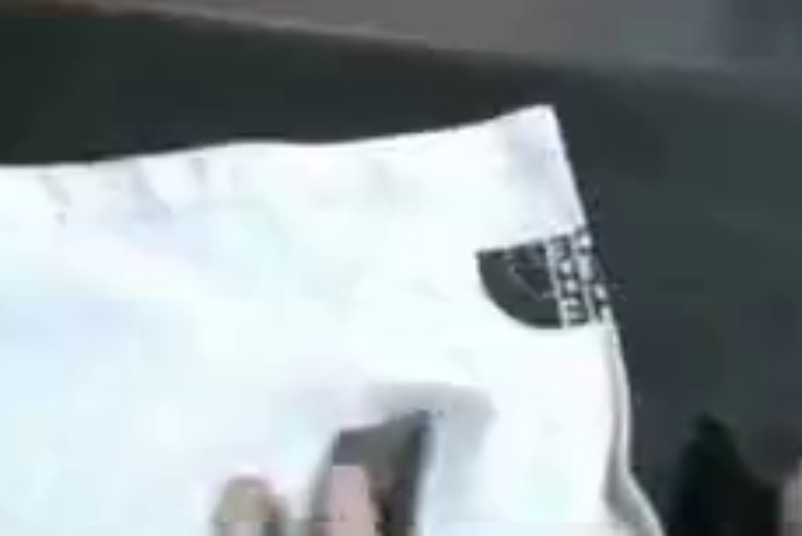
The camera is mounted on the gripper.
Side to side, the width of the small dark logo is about 1 in.
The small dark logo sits 9 in from the camera.
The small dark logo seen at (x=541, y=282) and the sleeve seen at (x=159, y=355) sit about 3 in from each other.
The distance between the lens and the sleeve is 9 in.
